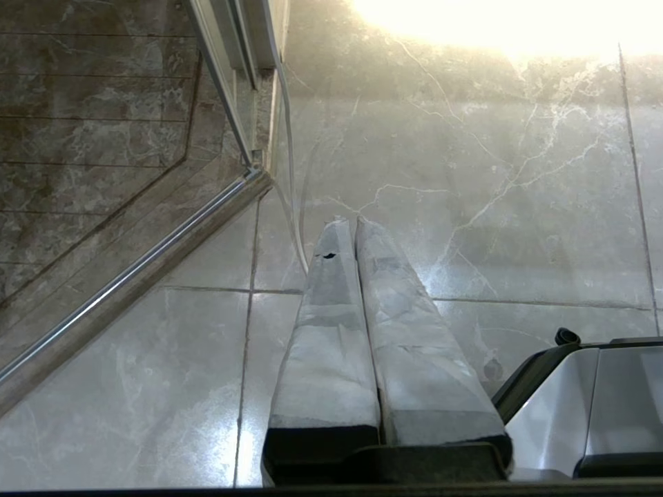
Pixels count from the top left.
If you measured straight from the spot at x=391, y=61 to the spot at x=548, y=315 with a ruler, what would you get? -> 472 millimeters
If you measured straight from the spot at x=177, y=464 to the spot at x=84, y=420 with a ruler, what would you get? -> 143 millimeters
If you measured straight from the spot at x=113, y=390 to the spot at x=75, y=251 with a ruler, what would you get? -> 208 millimeters
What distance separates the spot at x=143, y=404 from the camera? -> 597 millimeters
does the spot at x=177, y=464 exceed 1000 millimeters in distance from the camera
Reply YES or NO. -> NO
